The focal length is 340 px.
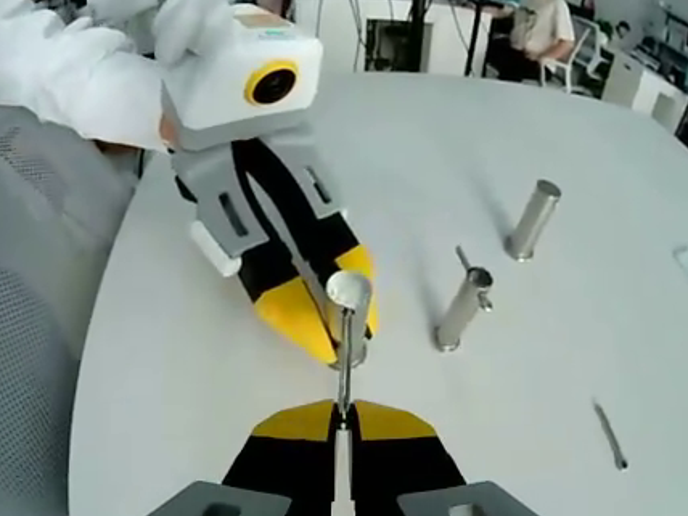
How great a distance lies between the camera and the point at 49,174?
0.200m

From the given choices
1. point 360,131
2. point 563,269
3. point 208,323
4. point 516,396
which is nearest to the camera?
point 516,396

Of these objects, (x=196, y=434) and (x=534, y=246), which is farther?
(x=534, y=246)

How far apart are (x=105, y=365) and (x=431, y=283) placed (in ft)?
0.728

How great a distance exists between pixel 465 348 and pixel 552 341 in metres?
0.067

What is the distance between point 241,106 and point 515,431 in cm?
22.0

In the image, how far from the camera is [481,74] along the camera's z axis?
183.3 centimetres

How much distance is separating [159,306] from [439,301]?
7.27 inches

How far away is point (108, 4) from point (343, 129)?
389.3 cm

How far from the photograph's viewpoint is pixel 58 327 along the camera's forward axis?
19.2 centimetres

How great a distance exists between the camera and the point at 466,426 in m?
0.161

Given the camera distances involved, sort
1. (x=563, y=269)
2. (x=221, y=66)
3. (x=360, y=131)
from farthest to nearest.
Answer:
(x=360, y=131), (x=563, y=269), (x=221, y=66)

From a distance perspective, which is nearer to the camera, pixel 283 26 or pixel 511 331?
pixel 283 26

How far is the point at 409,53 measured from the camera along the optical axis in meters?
0.751

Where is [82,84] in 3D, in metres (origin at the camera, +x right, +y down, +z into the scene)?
(-0.163, -0.110, 0.147)

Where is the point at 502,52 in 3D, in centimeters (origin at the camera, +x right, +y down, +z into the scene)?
(102.3, -129.0, 171.1)

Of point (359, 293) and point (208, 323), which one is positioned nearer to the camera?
point (359, 293)

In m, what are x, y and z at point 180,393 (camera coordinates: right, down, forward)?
(-0.091, 0.077, 0.166)

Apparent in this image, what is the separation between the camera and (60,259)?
0.678 ft

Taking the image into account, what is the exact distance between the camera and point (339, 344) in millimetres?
149

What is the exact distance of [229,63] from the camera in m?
0.116

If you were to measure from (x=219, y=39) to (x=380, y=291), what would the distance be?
0.560 feet

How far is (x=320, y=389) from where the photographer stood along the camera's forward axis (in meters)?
0.175
